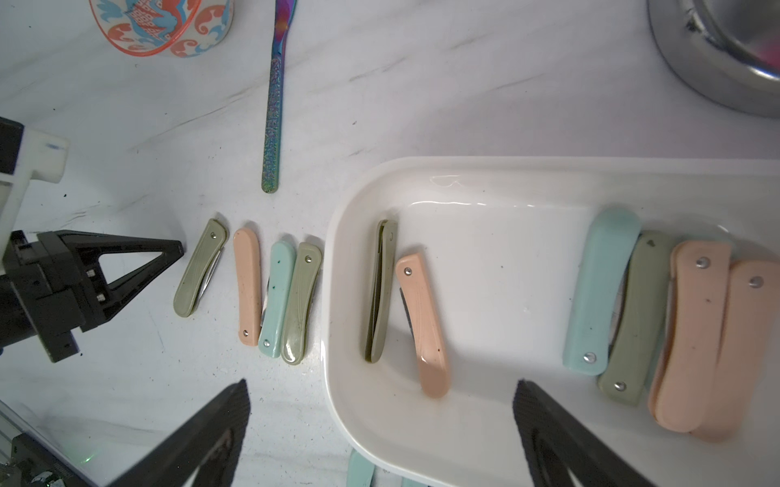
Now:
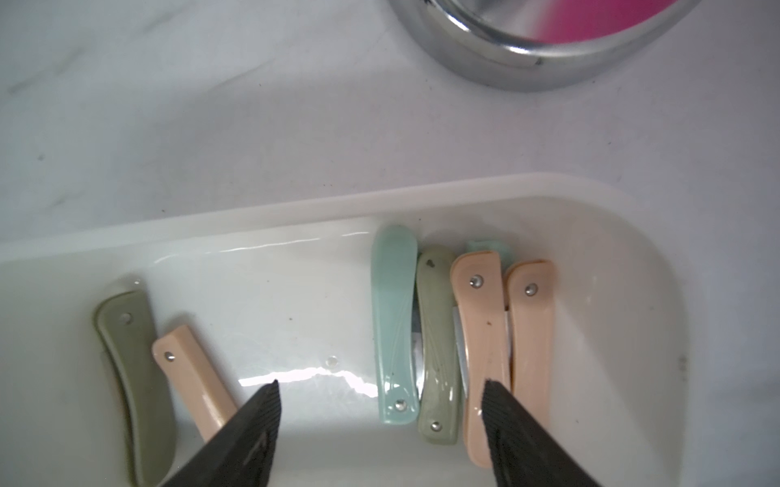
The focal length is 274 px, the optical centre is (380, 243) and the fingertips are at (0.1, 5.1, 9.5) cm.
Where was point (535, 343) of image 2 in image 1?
[751, 331]
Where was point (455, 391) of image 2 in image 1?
[649, 357]
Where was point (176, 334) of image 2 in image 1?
[416, 256]
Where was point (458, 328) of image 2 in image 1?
[671, 300]
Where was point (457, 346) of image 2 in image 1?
[665, 316]
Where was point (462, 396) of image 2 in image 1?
[656, 363]
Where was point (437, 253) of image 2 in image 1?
[659, 236]
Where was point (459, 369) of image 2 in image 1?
[662, 337]
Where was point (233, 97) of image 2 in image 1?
[503, 98]
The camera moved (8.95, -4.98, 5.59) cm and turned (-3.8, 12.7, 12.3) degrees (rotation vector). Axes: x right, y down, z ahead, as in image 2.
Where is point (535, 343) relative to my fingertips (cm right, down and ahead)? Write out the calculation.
In image 1: (751, 331)
Lens distortion: small
Corrected for the turn = (751, 331) rotated by (3.8, -12.7, -12.3) degrees = (621, 238)
Shift in y = 238 - 343 = -105 px
Pixels from centre = 238 - 243 = -5 px
Depth = (focal length · move down - pixels from centre · move ahead) / shift = (274 · (-4.98) - (-5) · 5.59) / (-105) = (-1364.52 - (-27.95)) / (-105) = -1336.57 / (-105) = 12.7 cm
Right of the camera ≈ 7.2 cm
Down from the camera ≈ 4.3 cm
From the fingertips = (right, down, depth) - fingertips = (7.2, 4.3, 12.7) - (0.1, 5.1, 9.5) = (7.1, -0.8, 3.2) cm
Between the fingers? no
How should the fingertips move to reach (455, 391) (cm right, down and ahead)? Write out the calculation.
In image 1: (649, 357)
Lens distortion: small
Corrected for the turn = (649, 357) rotated by (3.8, -12.7, -12.3) degrees = (559, 277)
Shift in y = 277 - 391 = -114 px
Pixels from centre = 277 - 243 = 34 px
Depth = (focal length · move down - pixels from centre · move ahead) / shift = (274 · (-4.98) - 34 · 5.59) / (-114) = (-1364.52 - 190.06) / (-114) = -1554.58 / (-114) = 13.6 cm
Right of the camera ≈ 3.7 cm
Down from the camera ≈ 6.9 cm
From the fingertips = (right, down, depth) - fingertips = (3.7, 6.9, 13.6) - (0.1, 5.1, 9.5) = (3.6, 1.8, 4.1) cm
Between the fingers? no
